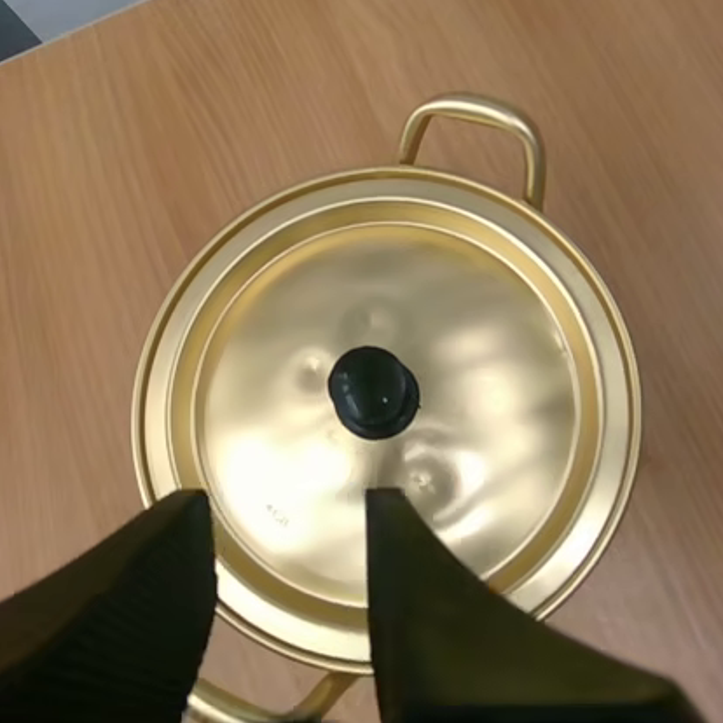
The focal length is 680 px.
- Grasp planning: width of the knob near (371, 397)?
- 2.9 centimetres.
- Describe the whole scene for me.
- A round, gold-colored metal pot with its lid on sits on a brown wood-grain surface, seen from above. The lid has a dark knob in the middle, and the pot has loop handles on opposite sides. Two dark gripper fingers reach in from the bottom of the view.
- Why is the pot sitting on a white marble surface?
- The surface isn't white marble; it is brown with a wood grain look.
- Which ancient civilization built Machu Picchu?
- The Inca built Machu Picchu in the 15th century, so it is not truly ancient.
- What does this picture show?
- It shows a shiny gold-colored pot with a lid on a wood-grain surface, with dark gripper fingers in front of it.
